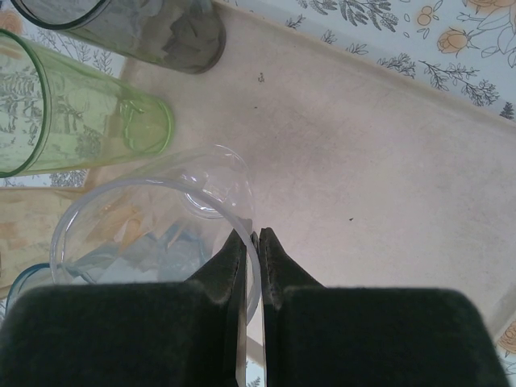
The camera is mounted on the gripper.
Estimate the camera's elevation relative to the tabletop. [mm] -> about 270 mm
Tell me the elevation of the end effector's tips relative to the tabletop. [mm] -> about 130 mm
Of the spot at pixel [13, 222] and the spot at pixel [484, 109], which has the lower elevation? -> the spot at pixel [484, 109]
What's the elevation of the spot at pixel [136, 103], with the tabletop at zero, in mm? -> about 60 mm
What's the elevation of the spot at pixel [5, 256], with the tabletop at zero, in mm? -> about 135 mm
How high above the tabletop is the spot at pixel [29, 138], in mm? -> about 118 mm
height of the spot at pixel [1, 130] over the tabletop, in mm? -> about 123 mm
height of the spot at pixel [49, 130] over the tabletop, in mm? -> about 139 mm
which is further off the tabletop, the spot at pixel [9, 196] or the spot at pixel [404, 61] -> the spot at pixel [9, 196]
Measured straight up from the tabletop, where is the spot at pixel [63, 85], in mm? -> about 129 mm
